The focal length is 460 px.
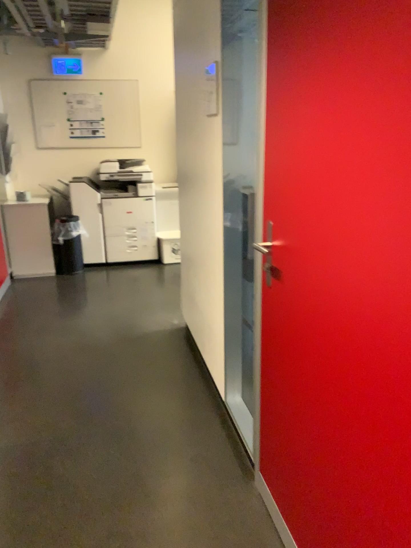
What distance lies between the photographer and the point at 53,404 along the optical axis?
2502 millimetres

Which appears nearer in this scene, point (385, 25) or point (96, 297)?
point (385, 25)

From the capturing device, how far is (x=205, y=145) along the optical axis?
2645mm

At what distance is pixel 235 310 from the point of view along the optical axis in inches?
89.5

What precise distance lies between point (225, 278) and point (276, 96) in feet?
3.44

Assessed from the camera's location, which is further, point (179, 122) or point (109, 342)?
point (109, 342)

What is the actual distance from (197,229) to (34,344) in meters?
1.45

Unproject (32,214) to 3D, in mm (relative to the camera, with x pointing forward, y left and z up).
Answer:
(4629, 1745, 545)

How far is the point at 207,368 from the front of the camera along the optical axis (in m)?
2.71

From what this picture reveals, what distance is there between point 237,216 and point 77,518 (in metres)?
1.41

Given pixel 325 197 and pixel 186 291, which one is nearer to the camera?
pixel 325 197

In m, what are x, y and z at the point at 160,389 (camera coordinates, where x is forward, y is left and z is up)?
(2.64, 0.25, -0.70)

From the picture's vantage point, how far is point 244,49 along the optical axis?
6.19 feet

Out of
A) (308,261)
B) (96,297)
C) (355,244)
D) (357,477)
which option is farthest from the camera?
(96,297)

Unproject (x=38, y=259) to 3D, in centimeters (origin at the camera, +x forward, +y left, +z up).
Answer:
(475, 172, 9)

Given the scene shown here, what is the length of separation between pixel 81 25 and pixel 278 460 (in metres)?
3.89

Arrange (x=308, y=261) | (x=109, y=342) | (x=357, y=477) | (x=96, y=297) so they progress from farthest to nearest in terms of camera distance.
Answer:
(x=96, y=297), (x=109, y=342), (x=308, y=261), (x=357, y=477)

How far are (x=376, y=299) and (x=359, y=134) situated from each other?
0.34 meters

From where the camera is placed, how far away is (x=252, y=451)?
2021mm

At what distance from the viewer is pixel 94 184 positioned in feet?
16.4

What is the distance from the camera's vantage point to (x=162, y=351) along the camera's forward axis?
3.12 meters

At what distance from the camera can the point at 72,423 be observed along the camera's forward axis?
7.65 feet

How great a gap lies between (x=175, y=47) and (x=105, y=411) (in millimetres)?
2115
